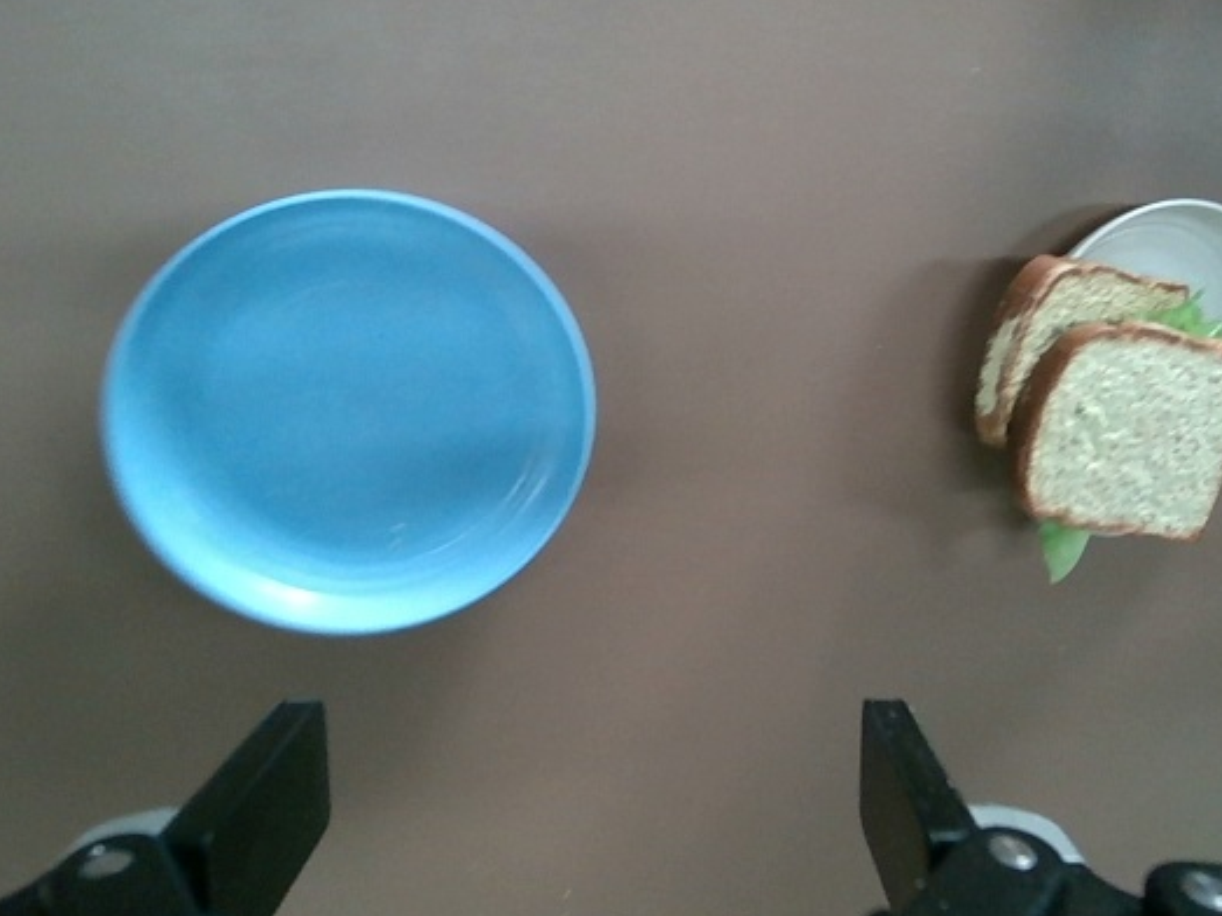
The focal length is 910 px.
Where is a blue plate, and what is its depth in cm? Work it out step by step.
Position in the image: (349, 391)
Opposite edges: (101, 412), (594, 412)
Size in pixels = 594 - 101 = 493 px
Physical size ≈ 20.1 cm
Depth = focal length * physical size / size in pixels = 910 * 20.1 / 493 = 37.1 cm
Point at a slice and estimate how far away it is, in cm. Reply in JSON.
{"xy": [1132, 412], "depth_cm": 45.0}
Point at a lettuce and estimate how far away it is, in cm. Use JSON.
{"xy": [1064, 543], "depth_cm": 50.4}
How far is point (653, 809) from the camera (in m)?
0.518
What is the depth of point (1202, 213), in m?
0.496
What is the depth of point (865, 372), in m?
0.485
